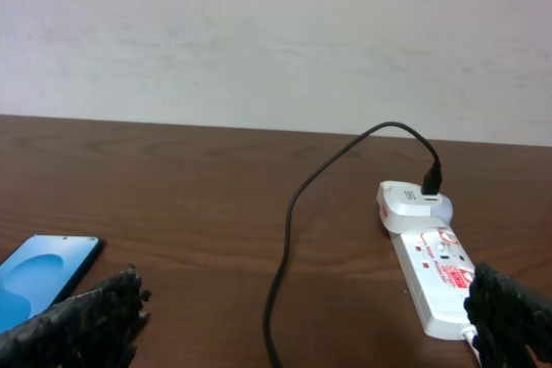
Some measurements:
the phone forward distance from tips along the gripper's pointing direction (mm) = 155
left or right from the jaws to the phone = left
